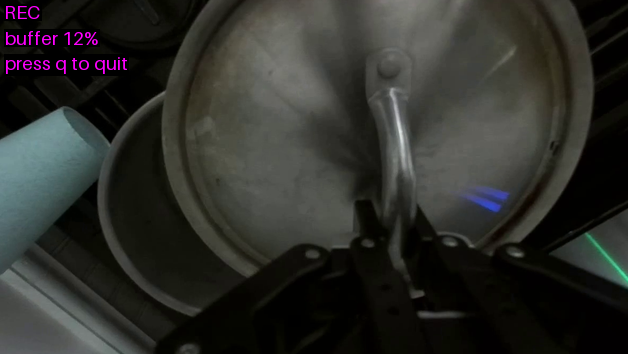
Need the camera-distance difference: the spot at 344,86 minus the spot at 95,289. -308 mm.
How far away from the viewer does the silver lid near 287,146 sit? 176 mm.
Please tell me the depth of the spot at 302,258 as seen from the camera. 116 mm.
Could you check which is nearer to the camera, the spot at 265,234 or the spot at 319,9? The spot at 319,9.
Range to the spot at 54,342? 417 mm.
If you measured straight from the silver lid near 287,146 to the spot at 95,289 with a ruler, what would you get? 413 mm.
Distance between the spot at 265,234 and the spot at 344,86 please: 82 mm.
